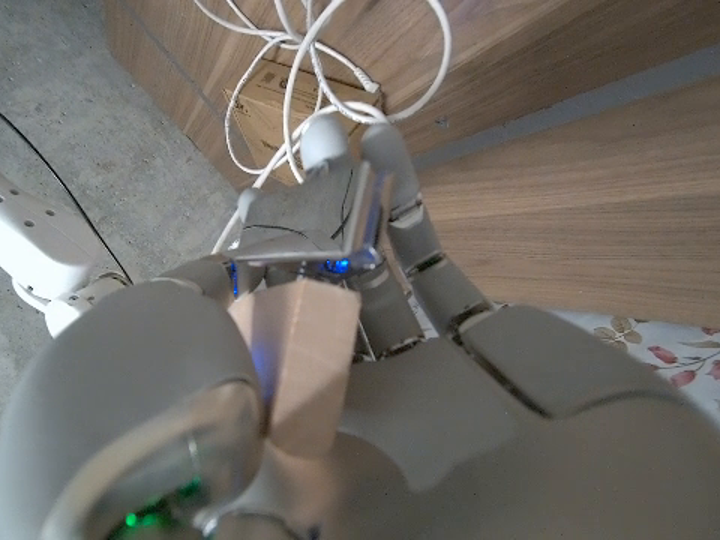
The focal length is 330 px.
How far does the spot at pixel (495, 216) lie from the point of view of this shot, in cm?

Estimated at 44.6 centimetres.

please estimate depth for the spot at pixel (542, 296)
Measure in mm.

Depth: 512 millimetres.

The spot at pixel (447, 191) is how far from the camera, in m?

Its depth is about 0.457 metres.

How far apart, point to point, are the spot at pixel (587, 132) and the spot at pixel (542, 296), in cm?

I'd say 24.4 centimetres.

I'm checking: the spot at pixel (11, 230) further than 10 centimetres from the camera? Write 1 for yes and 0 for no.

1

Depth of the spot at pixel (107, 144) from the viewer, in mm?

It's 689 millimetres away.

